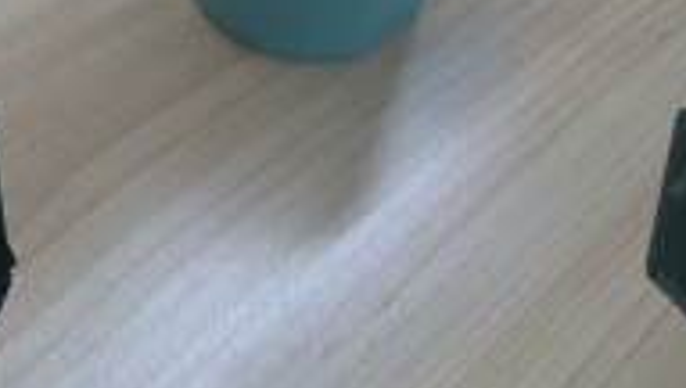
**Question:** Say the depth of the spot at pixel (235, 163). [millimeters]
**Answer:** 197 mm.

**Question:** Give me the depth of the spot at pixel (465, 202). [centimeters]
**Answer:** 20.2 cm.

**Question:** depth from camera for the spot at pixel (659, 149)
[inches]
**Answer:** 8.7 in.

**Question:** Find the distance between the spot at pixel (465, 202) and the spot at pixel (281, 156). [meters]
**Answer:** 0.048 m.

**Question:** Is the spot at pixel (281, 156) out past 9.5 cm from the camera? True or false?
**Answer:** True.

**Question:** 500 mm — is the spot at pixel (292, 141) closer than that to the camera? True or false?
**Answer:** True.

